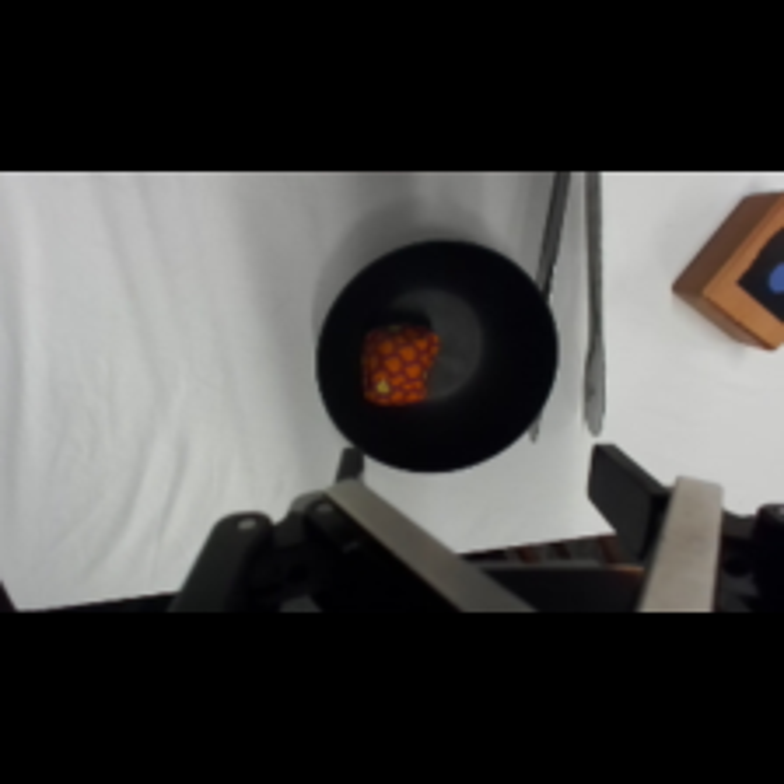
What does the ball at (400, 365) measure across in inches?
Answer: 2.2
The bowl at (498, 358) is how far from the ball at (400, 365) in inches?
Answer: 3.3
